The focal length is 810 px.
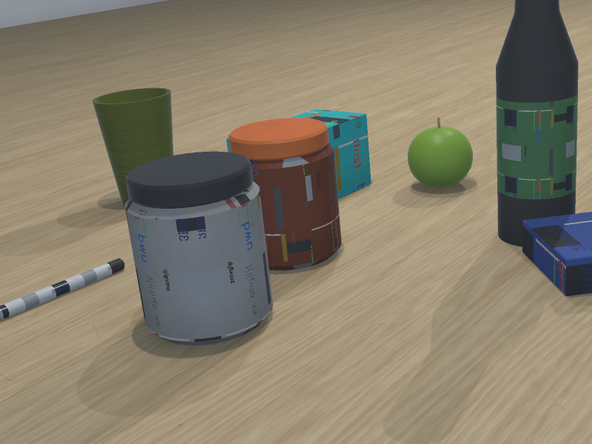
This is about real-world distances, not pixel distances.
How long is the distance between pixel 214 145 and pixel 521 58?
21.00 inches

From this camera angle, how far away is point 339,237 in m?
0.657

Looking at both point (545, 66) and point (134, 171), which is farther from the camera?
point (545, 66)

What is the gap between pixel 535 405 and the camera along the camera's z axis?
0.434 metres

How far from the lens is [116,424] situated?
1.494 feet

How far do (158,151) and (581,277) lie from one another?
43.3cm

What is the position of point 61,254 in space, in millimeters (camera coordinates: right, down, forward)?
(-208, 29, 722)

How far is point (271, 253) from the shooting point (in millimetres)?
631

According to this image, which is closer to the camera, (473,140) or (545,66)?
(545,66)

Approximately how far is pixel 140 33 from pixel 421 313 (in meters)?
2.154

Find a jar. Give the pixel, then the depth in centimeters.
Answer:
(293,189), 61.2 centimeters

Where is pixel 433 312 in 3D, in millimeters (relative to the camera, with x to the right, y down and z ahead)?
(92, 61, 547)

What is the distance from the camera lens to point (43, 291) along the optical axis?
623mm

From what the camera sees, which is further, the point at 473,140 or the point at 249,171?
the point at 473,140

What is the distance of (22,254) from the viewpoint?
0.734 meters

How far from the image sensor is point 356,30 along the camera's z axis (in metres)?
2.065

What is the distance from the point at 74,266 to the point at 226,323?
0.729ft

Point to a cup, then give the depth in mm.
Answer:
(135, 129), 789 mm

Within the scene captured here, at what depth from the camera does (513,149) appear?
617 mm
